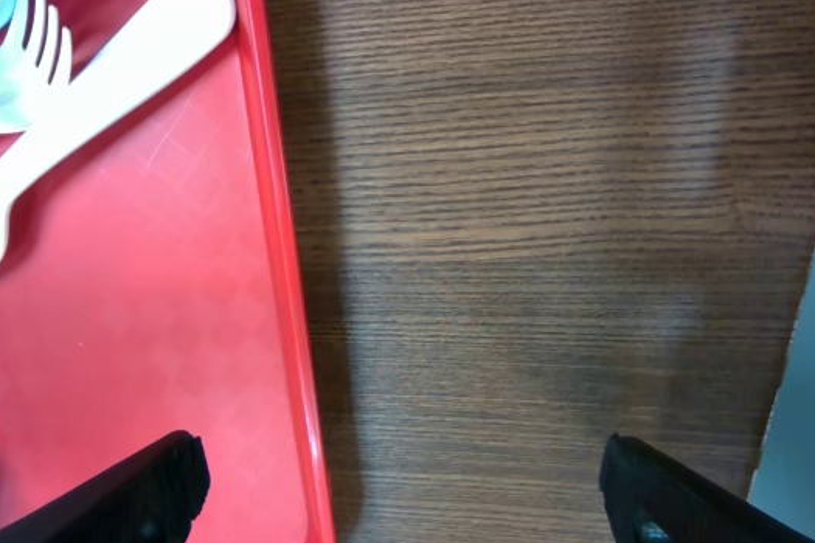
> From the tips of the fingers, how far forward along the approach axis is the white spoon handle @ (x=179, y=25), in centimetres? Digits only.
9.0
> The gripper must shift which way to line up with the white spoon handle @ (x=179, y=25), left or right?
left
